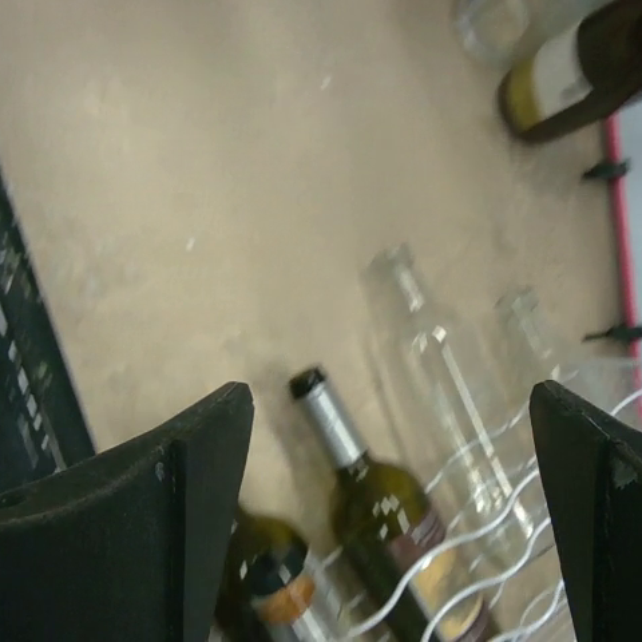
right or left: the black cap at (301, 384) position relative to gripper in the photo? left
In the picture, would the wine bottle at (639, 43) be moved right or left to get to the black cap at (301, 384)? left
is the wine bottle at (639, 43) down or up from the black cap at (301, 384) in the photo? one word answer up
